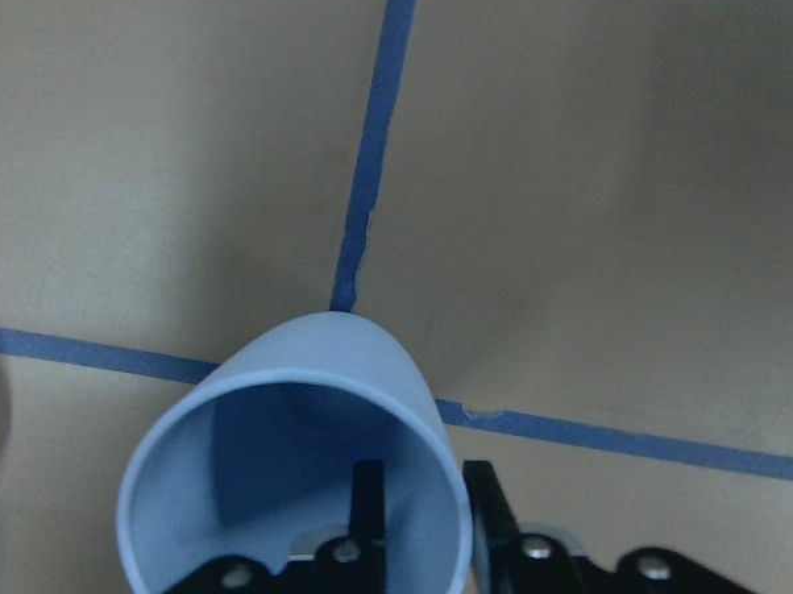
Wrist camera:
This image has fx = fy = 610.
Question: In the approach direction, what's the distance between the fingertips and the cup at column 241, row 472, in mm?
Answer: 38 mm

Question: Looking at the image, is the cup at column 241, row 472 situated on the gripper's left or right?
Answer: Left

